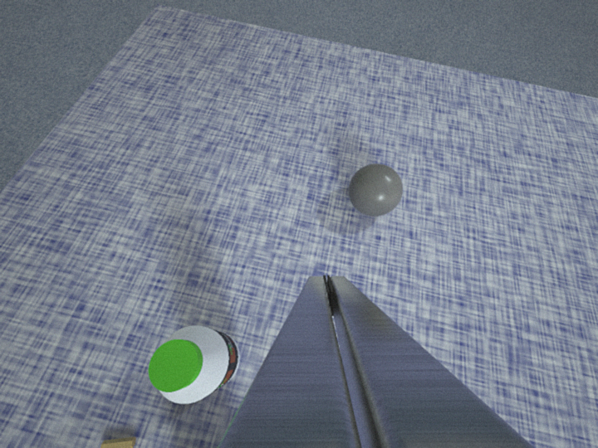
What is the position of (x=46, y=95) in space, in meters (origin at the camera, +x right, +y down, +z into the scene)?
(-1.391, -0.706, 1.494)

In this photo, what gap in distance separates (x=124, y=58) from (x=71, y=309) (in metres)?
0.415

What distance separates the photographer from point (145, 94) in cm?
43.1

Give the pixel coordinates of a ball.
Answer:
[375, 190]

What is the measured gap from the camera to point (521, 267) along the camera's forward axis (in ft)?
1.150

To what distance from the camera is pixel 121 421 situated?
0.255m

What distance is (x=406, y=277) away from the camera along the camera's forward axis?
33.4cm

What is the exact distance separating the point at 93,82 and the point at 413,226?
21.23 inches

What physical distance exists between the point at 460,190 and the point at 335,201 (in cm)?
18.7

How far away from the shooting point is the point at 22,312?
11.32 inches

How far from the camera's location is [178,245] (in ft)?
1.084

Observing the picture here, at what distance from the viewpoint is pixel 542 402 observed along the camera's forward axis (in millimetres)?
286

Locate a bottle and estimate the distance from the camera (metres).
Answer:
(193,363), 0.173 metres

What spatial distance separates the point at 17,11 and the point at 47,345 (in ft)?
8.748

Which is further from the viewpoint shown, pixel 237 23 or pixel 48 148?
pixel 237 23

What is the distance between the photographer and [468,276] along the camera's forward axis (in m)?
0.340

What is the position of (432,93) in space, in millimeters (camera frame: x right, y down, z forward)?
(236, -232, 481)

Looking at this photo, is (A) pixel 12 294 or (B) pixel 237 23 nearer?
(A) pixel 12 294

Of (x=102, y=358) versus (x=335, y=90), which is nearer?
(x=102, y=358)
